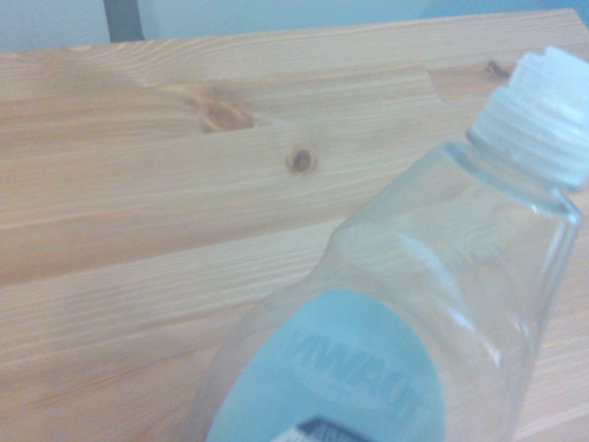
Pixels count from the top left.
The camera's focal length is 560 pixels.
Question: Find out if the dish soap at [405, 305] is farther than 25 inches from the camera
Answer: no

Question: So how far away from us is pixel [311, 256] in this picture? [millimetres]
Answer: 341

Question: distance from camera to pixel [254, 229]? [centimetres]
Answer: 34.2

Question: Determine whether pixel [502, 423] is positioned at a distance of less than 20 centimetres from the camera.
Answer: no

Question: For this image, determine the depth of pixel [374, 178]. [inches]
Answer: 15.0

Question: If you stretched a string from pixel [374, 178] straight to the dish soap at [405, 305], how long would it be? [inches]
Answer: 4.0

